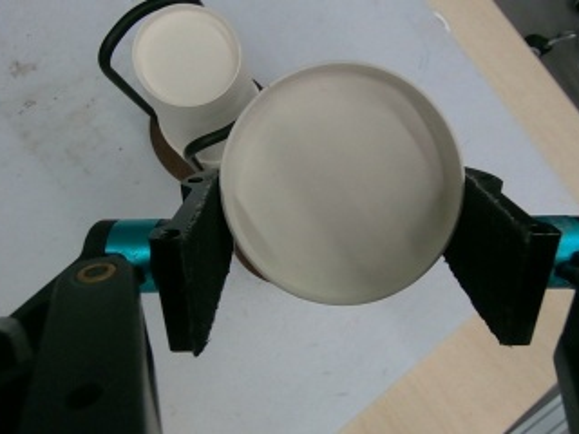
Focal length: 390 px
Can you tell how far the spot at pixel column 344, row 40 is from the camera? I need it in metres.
0.357 metres

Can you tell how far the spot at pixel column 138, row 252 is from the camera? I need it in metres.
0.083 metres

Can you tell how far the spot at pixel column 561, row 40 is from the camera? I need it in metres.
1.066 metres

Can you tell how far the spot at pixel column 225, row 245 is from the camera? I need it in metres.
0.103 metres

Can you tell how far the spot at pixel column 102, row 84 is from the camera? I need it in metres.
0.342 metres

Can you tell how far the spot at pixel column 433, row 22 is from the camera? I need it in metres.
0.364 metres

